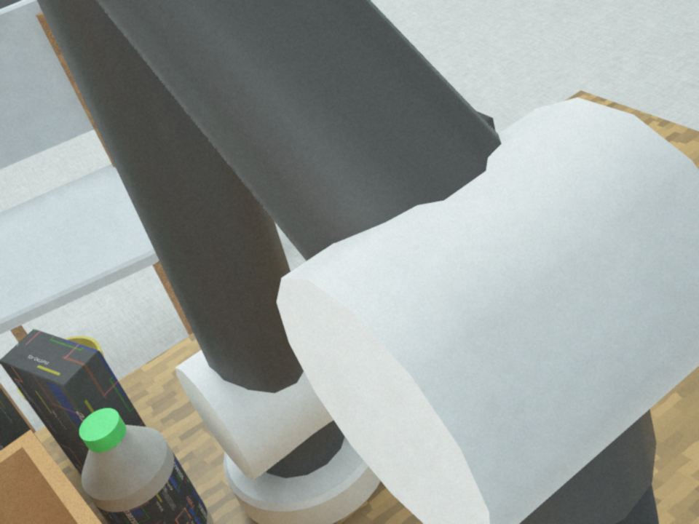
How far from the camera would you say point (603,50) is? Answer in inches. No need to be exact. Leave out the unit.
106

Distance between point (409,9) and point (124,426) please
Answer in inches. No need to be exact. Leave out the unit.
115

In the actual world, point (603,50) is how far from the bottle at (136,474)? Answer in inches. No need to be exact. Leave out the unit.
95

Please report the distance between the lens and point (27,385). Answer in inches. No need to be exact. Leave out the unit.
27

